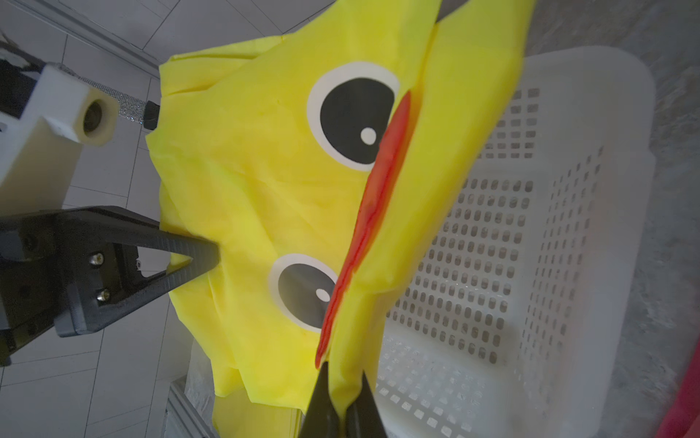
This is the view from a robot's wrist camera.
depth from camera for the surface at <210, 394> 22.4 in
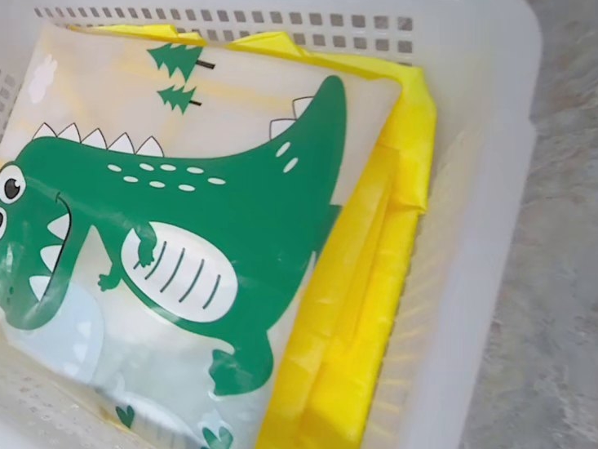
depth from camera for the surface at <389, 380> 11.1 in
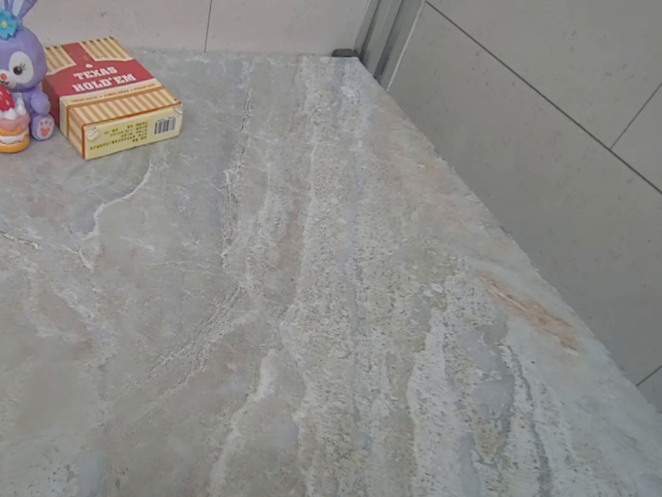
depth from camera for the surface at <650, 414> 10.9 in
